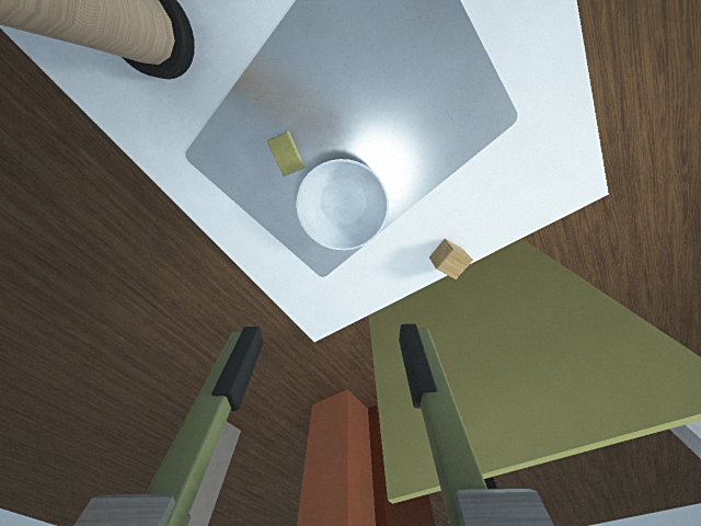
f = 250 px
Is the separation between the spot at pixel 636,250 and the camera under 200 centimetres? Yes.
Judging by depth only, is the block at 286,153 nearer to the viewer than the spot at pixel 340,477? Yes.
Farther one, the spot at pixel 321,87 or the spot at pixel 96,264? The spot at pixel 96,264.
